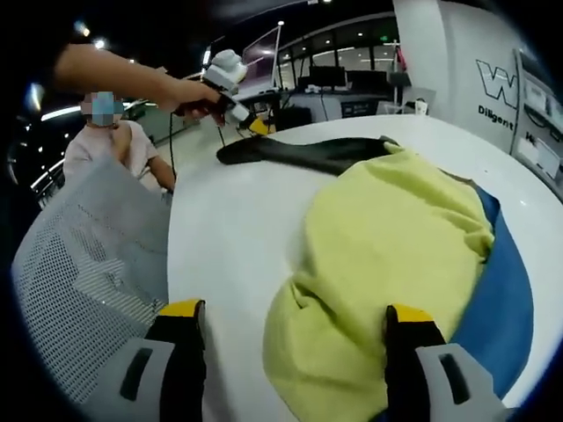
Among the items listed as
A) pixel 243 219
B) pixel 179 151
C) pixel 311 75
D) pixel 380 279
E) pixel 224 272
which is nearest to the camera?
pixel 380 279

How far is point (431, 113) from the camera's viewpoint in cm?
137.3

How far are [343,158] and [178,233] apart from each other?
0.864 ft

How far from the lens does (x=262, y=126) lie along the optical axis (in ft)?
1.09

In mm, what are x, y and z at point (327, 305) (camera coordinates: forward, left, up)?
(114, -24, -58)

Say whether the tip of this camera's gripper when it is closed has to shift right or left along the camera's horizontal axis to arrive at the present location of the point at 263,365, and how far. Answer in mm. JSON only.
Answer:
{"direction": "left", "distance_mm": 30}

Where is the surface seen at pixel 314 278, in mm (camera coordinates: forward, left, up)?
(119, -15, -39)

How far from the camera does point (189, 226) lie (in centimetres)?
22.0

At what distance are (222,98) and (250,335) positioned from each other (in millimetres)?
344

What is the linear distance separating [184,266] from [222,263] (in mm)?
47

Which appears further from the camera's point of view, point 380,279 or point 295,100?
point 295,100

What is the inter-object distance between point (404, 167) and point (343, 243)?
0.13m

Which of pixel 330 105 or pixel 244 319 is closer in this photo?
pixel 244 319

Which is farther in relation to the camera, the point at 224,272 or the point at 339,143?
the point at 339,143

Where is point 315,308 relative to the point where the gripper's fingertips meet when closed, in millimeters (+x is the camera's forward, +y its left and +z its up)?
(-13, -5, -5)

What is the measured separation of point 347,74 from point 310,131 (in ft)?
11.66

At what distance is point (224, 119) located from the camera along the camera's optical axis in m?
0.30

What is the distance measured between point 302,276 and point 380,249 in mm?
67

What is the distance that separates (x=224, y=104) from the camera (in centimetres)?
26.9

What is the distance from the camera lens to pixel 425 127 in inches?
18.97

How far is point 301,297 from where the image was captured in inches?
4.86

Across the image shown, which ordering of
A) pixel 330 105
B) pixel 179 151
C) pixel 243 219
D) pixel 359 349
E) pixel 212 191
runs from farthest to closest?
1. pixel 179 151
2. pixel 330 105
3. pixel 212 191
4. pixel 243 219
5. pixel 359 349

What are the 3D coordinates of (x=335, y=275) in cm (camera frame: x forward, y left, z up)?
(11.8, -2.9, -3.8)

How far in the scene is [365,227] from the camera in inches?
5.92

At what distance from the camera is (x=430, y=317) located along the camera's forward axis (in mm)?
71

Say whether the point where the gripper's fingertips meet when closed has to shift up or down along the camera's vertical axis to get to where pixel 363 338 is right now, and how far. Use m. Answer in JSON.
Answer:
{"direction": "down", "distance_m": 0.020}

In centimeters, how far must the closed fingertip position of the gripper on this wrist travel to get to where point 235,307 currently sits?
5.8
